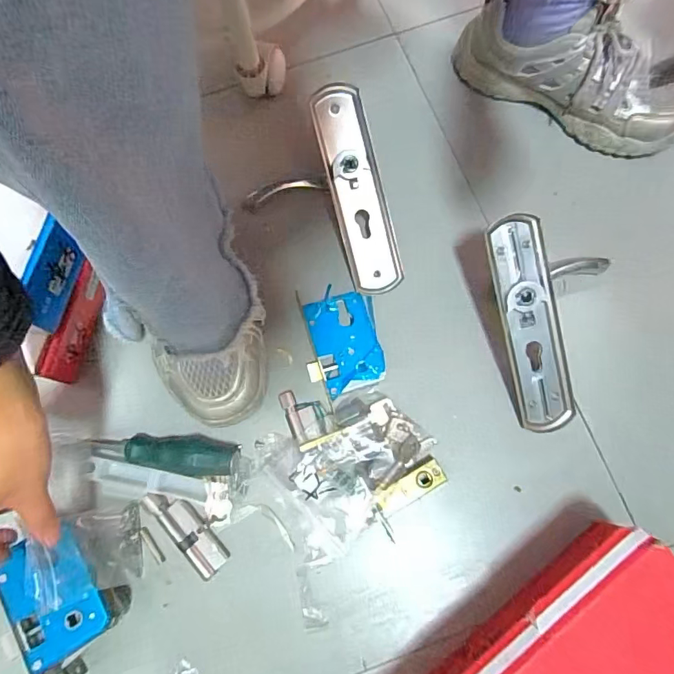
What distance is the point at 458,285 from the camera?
47.3 cm

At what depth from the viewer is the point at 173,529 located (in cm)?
41.3

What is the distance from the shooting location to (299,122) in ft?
1.756

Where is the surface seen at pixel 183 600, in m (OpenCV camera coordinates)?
(-0.134, 0.230, 0.412)

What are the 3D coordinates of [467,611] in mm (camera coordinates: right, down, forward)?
(110, 232, 400)

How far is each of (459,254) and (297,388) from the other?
213 mm

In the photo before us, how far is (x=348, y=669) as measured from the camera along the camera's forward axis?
39.2 centimetres

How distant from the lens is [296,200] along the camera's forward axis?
0.493 meters

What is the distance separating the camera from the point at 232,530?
0.422 m

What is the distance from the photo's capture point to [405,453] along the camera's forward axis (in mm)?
420

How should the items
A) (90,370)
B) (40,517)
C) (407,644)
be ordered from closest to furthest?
(40,517)
(407,644)
(90,370)

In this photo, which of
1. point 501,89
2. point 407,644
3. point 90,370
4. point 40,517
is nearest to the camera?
point 40,517

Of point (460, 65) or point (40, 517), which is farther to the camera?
point (460, 65)

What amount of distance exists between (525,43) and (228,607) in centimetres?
58.8

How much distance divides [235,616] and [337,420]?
190mm

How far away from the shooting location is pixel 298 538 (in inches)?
16.29

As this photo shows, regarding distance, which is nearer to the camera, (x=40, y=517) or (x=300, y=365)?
(x=40, y=517)

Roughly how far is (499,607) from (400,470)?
13.9 centimetres

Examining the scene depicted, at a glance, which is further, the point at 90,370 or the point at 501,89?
the point at 501,89

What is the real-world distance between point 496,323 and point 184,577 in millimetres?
368

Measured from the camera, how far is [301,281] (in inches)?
18.79

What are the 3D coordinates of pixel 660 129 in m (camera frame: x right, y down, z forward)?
(0.317, -0.203, 0.463)
